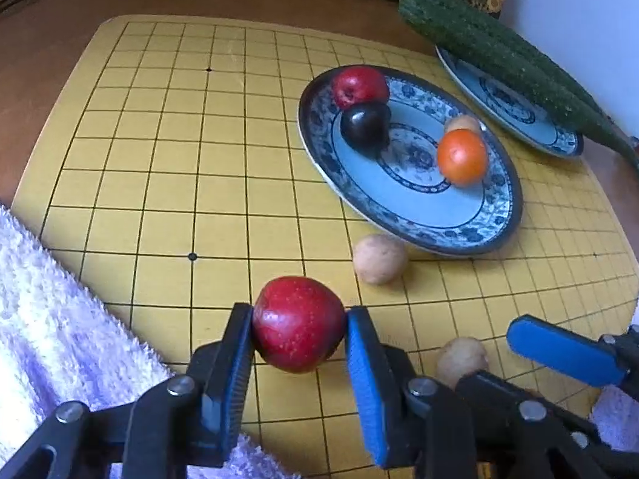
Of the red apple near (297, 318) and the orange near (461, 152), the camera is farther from the orange.
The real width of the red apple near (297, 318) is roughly 3 cm.
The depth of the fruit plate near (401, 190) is 19 cm.
